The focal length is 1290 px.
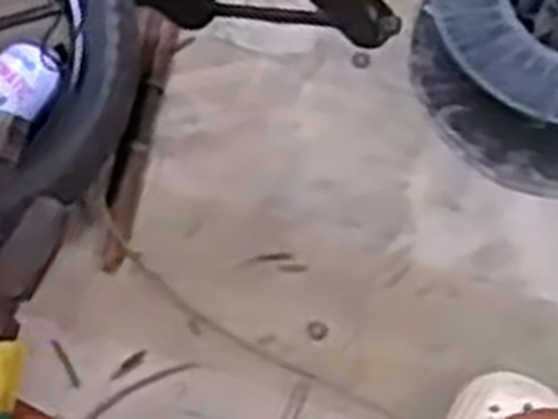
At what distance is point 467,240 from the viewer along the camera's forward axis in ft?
3.81

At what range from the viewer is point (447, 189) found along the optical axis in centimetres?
119.0

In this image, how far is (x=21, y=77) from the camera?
1.15 m

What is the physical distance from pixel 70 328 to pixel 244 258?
16.6 centimetres

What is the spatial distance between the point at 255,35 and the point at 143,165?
0.18m

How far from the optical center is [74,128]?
3.636 feet

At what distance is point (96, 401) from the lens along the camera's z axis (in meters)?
1.07

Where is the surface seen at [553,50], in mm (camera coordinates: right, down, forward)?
(238, -138, 1125)

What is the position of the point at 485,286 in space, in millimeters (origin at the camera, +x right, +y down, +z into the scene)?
(181, 67, 1131)

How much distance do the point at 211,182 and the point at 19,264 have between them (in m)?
0.84

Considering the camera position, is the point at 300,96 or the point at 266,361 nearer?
the point at 266,361

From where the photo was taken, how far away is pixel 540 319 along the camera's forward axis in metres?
1.12

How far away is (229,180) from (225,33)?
155 millimetres

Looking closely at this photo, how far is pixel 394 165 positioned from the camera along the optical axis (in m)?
1.20

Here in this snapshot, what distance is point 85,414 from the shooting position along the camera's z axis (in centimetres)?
107.1

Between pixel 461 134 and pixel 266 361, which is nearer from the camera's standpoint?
pixel 266 361

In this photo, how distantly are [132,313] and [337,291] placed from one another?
0.588ft

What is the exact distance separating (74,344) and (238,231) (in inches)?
7.14

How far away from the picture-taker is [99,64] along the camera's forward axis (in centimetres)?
112.2

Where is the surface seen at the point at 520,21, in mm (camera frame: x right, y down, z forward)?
(215, -168, 1155)

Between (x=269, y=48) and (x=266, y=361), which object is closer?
(x=266, y=361)
